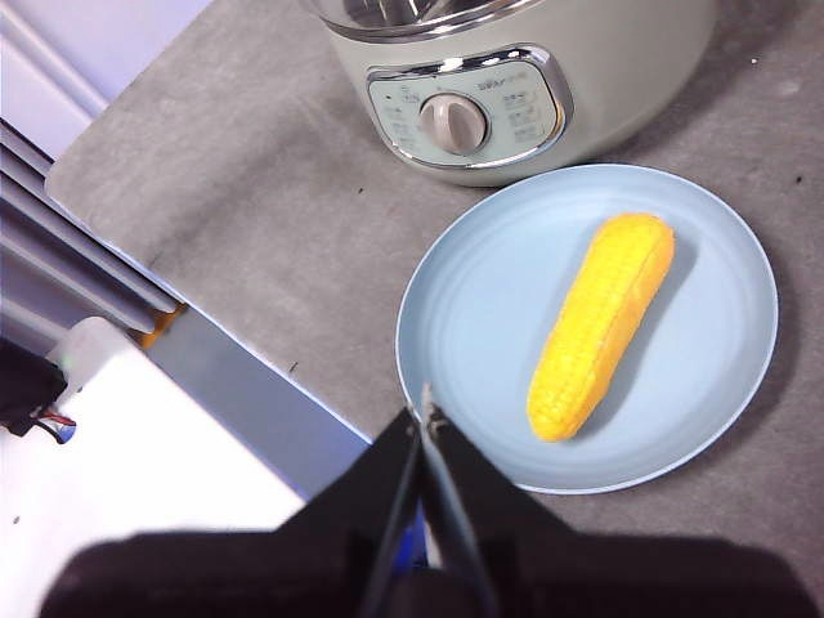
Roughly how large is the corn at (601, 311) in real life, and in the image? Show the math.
True size: about 12.8 cm
Opposite edges: (539, 436), (649, 216)
Size in the image = sqrt((649 - 539)^2 + (436 - 216)^2) = 246 px
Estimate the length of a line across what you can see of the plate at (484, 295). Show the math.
True size: about 19.5 cm
Opposite edges: (459, 219), (727, 425)
Size in the image = sqrt((727 - 459)^2 + (425 - 219)^2) = 338 px
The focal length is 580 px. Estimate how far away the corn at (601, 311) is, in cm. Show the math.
Distance = focal length * true size / size in the image = 580 * 12.8 / 246 = 30.2 cm
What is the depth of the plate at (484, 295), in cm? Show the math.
Distance = focal length * true size / size in the image = 580 * 19.5 / 338 = 33.5 cm
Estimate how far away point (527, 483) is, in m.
0.281
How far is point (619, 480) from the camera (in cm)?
26.6
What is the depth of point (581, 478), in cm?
27.7
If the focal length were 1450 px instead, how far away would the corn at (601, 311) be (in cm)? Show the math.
Distance = focal length * true size / size in the image = 1450 * 12.8 / 246 = 75.4 cm
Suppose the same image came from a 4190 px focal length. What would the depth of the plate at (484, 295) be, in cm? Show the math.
Distance = focal length * true size / size in the image = 4190 * 19.5 / 338 = 241.7 cm
